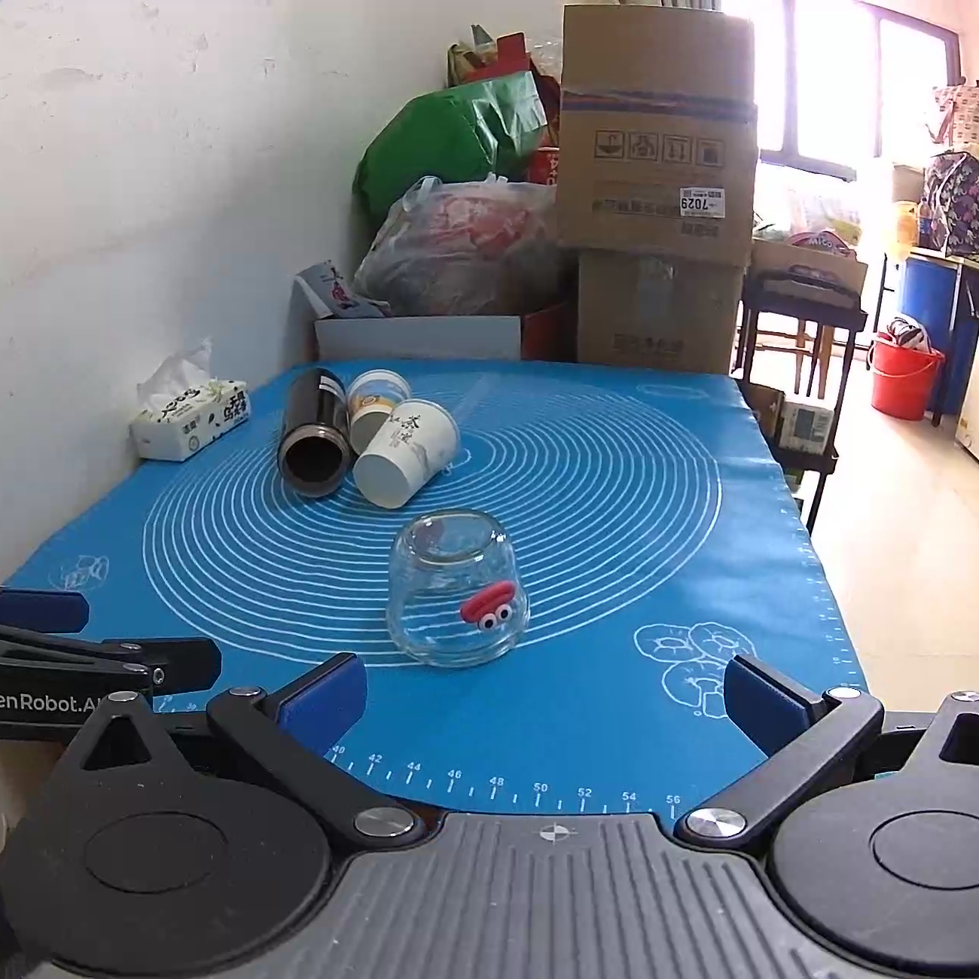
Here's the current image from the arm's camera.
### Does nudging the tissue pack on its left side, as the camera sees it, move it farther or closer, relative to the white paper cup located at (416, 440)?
closer

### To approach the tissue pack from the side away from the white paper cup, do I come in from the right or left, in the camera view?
left

